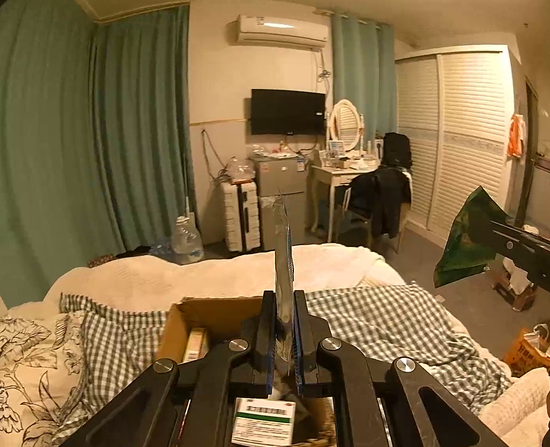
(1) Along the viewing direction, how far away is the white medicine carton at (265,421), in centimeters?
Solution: Roughly 23.7 centimeters
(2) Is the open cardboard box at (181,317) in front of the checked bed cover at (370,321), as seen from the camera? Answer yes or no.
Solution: Yes
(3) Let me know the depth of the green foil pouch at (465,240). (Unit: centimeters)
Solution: Roughly 12.1 centimeters
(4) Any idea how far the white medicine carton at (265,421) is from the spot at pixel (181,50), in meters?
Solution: Roughly 2.451 meters
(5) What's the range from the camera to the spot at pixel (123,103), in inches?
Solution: Roughly 66.4 inches
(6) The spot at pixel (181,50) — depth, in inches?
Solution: Roughly 65.3 inches
